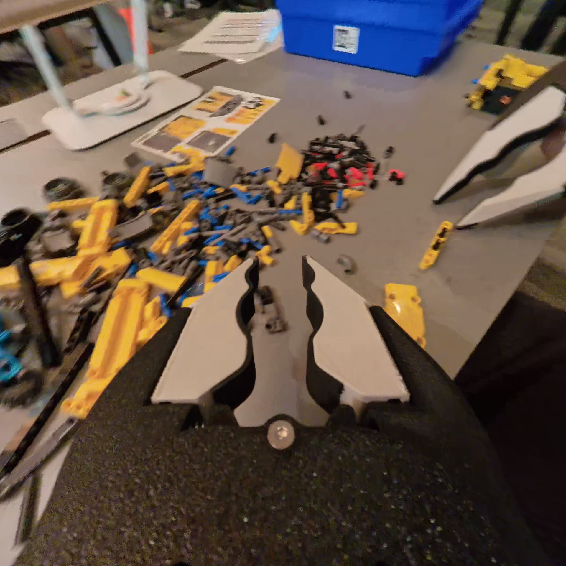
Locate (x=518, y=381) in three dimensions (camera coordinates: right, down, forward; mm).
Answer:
(233, 98, 236)

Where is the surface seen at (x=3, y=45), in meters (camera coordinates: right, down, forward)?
(-3.363, -2.853, 2.853)

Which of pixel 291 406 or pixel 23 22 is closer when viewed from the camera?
pixel 291 406

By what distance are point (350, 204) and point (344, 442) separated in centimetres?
23.2

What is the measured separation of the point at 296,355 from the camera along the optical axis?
0.171 metres

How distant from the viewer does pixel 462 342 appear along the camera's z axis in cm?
16.7

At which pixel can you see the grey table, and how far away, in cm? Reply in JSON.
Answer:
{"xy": [383, 122], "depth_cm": 31.7}

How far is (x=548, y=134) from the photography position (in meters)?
0.209

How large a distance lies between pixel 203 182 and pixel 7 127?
396 millimetres

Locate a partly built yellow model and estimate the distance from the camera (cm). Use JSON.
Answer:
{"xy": [502, 82], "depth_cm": 28.6}

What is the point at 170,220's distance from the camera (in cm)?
24.6

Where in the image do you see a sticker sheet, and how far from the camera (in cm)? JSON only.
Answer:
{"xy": [208, 122], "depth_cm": 34.8}

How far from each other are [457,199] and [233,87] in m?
0.392

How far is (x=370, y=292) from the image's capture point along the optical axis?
0.631ft

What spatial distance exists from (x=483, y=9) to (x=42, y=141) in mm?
3904

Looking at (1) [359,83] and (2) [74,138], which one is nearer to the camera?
(2) [74,138]

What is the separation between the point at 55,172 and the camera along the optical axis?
30.8 cm

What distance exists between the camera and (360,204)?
243mm

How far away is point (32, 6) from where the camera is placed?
22.5 centimetres

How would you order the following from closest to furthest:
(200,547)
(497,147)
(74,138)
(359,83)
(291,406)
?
(200,547) → (291,406) → (497,147) → (74,138) → (359,83)

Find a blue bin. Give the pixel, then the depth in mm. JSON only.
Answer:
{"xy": [367, 33], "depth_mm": 370}
